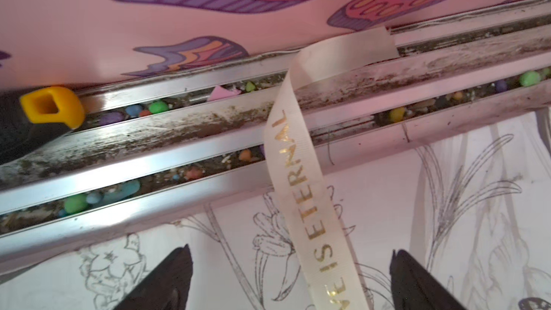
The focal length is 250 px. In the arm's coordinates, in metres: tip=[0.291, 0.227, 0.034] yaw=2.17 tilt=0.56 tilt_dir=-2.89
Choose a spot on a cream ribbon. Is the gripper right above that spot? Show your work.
Cream ribbon: at (294, 174)
Where the gripper would land: (274, 238)
Error right in the image ≈ 0.009 m
Error up in the image ≈ 0.028 m
Image right, in the arm's axes = (cos(yaw), sin(yaw)) = (cos(2.17), sin(2.17)) = (-0.564, 0.826)
Image up, in the arm's axes = (-sin(yaw), cos(yaw)) = (-0.826, -0.564)
Move = error right × image right + error up × image up = 0.009 × (-0.564, 0.826) + 0.028 × (-0.826, -0.564) = (-0.028, -0.008) m
New position = tip + move = (0.291, 0.227) + (-0.028, -0.008) = (0.263, 0.219) m
Length of the move = √((-0.028)² + (-0.008)²) = 0.029 m
Lined up (within 0.02 m)? 0.029 ≥ 0.02, so no
